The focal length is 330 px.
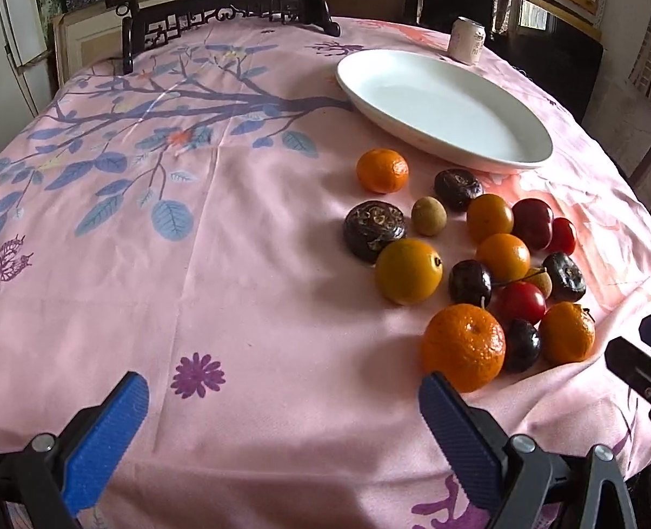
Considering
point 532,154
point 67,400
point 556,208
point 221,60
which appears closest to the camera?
point 67,400

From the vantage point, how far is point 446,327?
5.84 inches

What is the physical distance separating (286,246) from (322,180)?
6.9cm

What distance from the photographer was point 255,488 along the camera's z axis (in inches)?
3.89

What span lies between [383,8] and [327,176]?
46.92 inches

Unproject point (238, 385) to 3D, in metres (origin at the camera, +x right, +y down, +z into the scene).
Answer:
(-0.041, 0.058, 0.148)

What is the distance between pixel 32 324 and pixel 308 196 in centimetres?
20.9

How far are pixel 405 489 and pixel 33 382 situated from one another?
19.7cm

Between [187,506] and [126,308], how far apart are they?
116mm

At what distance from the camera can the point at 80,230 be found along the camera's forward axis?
0.639ft

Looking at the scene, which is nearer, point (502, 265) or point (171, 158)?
point (502, 265)

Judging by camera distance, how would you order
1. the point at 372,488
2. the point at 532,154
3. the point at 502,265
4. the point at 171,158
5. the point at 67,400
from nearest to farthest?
the point at 372,488
the point at 67,400
the point at 502,265
the point at 171,158
the point at 532,154

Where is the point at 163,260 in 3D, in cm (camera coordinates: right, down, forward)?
(-9.9, -0.3, 18.7)

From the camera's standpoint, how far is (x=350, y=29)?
0.560 metres

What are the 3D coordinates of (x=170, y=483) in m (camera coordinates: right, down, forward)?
(-0.058, 0.087, 0.099)

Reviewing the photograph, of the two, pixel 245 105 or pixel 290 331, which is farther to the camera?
pixel 245 105

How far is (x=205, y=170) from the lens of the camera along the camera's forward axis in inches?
9.49

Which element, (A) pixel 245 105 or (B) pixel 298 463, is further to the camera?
(A) pixel 245 105

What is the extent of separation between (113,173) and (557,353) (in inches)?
13.89

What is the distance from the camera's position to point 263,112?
30.2 cm

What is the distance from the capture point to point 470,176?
0.806 feet

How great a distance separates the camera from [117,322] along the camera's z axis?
0.158 meters

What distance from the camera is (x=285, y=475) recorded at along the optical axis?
101mm
